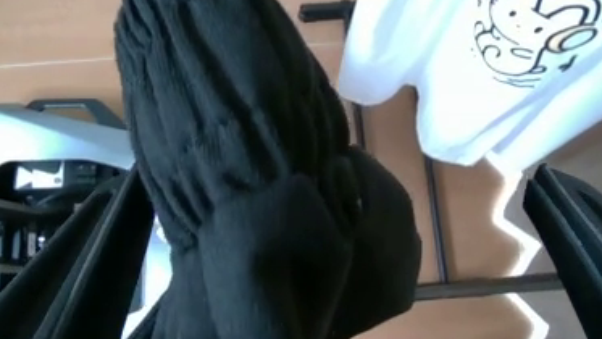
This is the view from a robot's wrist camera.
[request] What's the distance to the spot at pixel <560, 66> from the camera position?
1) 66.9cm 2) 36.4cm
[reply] 1
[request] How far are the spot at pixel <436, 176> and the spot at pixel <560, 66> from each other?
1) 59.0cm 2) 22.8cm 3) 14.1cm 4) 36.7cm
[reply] 1
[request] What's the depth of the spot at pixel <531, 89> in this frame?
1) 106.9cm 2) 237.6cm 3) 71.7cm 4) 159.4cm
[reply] 3
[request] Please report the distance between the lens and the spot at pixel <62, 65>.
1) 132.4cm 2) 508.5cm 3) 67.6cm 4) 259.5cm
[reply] 1
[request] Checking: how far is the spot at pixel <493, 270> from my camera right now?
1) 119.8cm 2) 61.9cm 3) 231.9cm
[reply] 1
